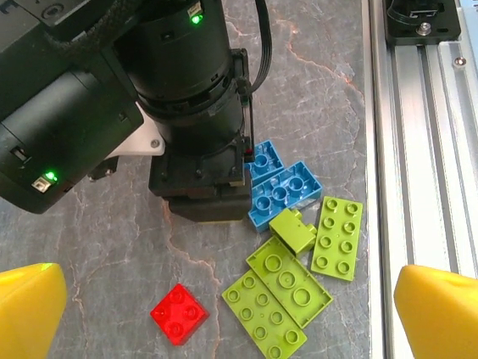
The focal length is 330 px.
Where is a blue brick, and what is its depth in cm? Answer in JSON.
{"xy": [293, 188], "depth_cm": 28.5}
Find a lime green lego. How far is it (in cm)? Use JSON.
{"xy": [275, 333], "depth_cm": 24.0}
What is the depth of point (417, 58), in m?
0.345
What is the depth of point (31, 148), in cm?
11.8
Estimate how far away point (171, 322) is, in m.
0.248
